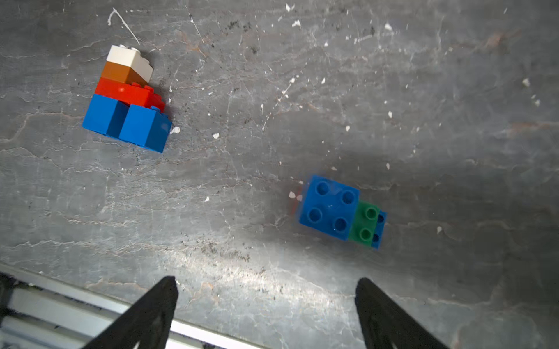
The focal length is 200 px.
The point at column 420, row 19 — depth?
around 9.4 inches
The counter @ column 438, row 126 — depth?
around 8.7 inches
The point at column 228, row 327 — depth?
around 8.2 inches
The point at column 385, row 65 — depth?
around 9.2 inches
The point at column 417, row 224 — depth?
around 8.2 inches
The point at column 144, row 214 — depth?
around 9.1 inches
